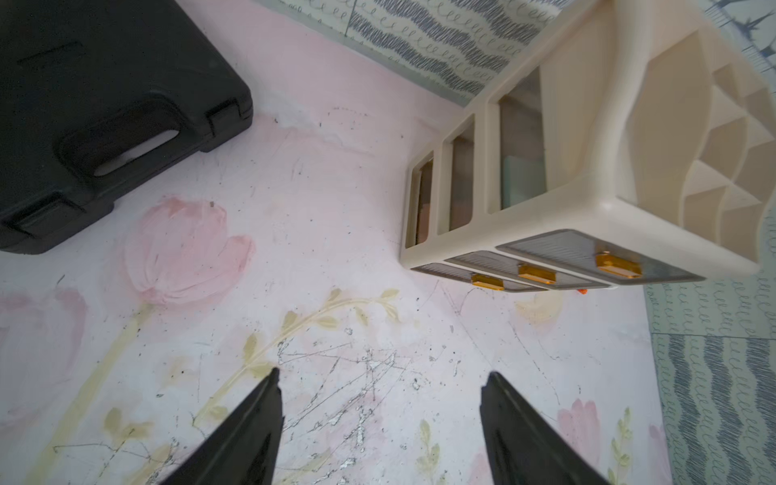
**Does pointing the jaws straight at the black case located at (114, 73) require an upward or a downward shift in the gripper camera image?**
Up.

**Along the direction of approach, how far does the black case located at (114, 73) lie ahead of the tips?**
Approx. 206 millimetres.

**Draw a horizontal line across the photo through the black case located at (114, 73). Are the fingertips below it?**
Yes.

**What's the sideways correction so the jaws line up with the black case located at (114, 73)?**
231 millimetres to the left.

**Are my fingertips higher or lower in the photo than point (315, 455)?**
Higher.

